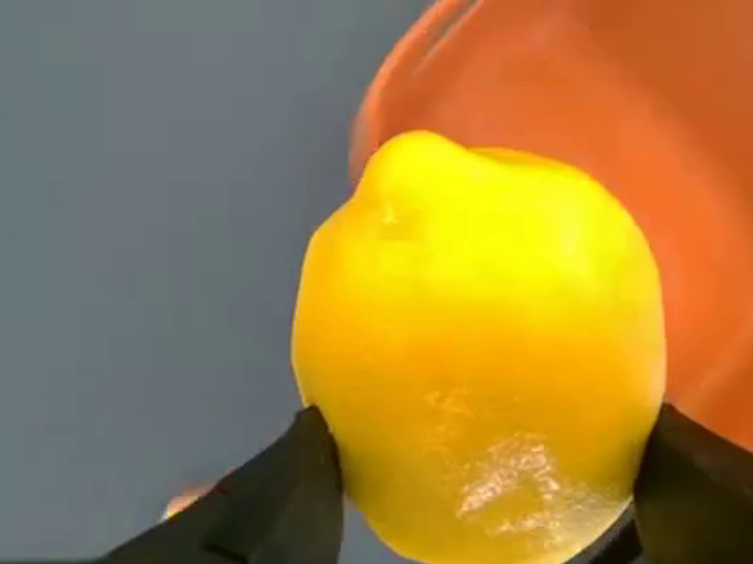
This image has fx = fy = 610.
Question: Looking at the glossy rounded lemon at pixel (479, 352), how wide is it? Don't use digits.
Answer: fifty-nine millimetres

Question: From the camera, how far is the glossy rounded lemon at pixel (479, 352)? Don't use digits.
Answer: eighty-three millimetres

